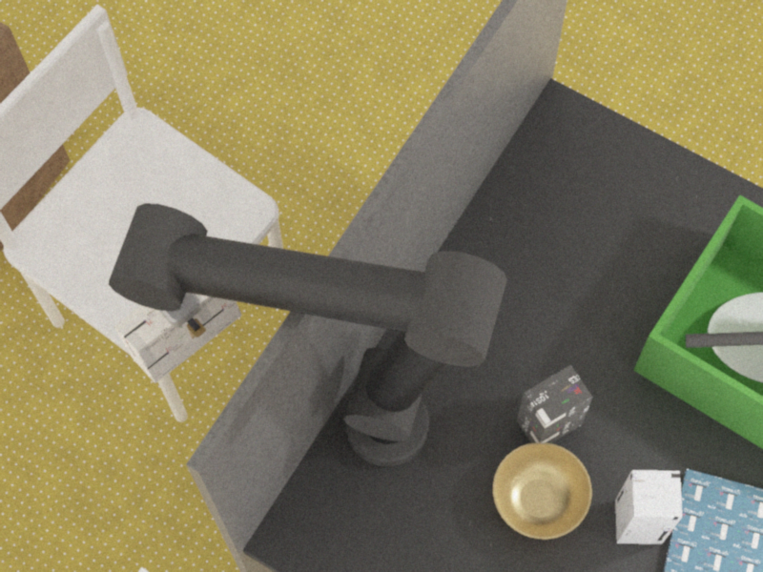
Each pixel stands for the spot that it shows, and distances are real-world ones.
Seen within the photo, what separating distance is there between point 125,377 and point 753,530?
1595 mm

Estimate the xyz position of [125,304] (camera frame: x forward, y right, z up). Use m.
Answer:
(3.047, -0.520, -0.038)

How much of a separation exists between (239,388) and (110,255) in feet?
3.812

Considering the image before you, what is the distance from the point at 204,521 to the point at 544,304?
43.92 inches

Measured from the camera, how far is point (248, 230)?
310.5cm

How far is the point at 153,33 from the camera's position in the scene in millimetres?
3816

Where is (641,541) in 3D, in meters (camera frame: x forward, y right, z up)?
(2.431, 0.421, -0.413)

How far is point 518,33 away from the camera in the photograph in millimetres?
2343

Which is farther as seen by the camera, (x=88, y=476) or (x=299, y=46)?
(x=299, y=46)

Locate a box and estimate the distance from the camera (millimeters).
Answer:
(554, 407), 2375 millimeters

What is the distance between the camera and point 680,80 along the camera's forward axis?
374.7cm

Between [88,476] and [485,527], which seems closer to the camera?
[485,527]

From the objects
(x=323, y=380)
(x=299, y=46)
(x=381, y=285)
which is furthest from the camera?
(x=299, y=46)

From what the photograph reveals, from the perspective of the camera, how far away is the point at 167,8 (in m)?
3.844

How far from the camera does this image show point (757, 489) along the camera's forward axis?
2.462 metres

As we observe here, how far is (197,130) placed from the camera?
3712 mm

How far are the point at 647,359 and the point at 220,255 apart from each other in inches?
32.55

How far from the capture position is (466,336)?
187.8 cm
